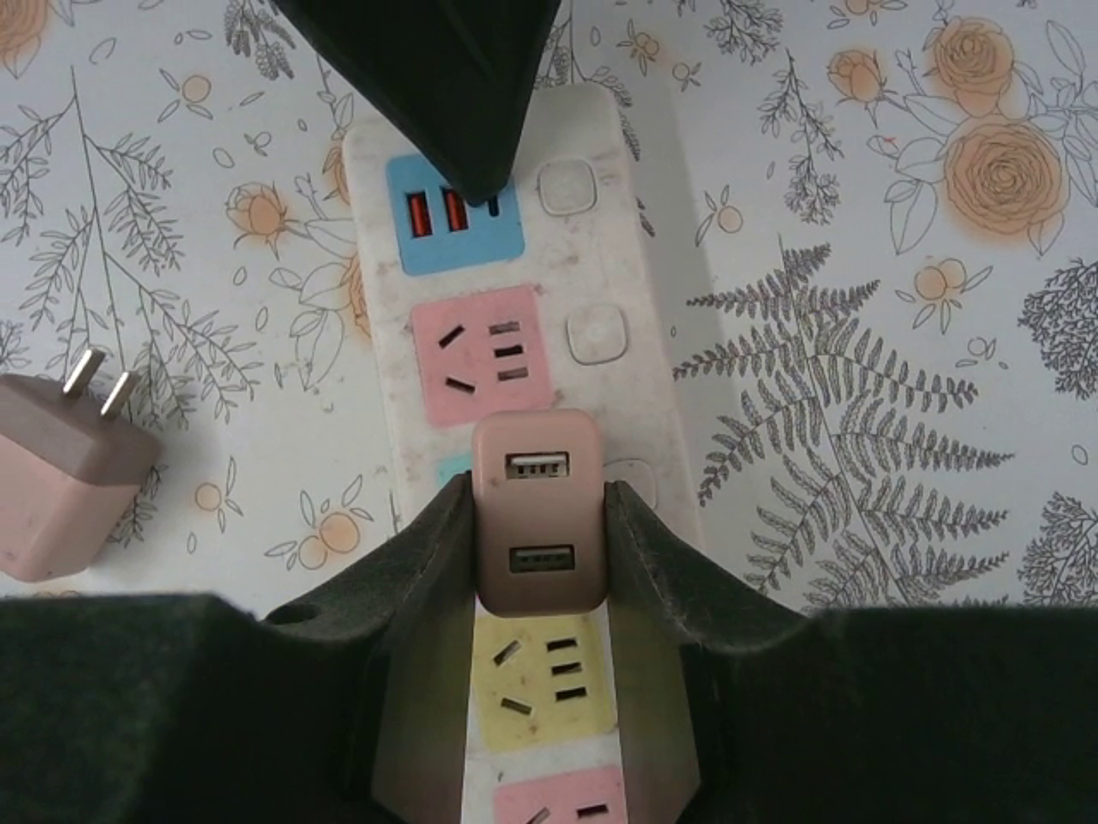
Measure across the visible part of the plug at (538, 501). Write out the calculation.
True size ≈ 3.9 cm
Opposite edges: (535, 411), (543, 615)
Apparent size = √((543 - 535)² + (615 - 411)²) = 204 px
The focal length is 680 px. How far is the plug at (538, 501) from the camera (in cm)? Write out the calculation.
Distance from the camera = focal length × true size / apparent size = 680 × 3.9 / 204 = 13.0 cm
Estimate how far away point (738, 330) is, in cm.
21.2
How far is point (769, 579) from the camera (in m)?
0.204
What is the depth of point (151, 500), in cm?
20.6
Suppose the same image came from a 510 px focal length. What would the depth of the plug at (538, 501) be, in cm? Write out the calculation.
Distance from the camera = focal length × true size / apparent size = 510 × 3.9 / 204 = 9.8 cm
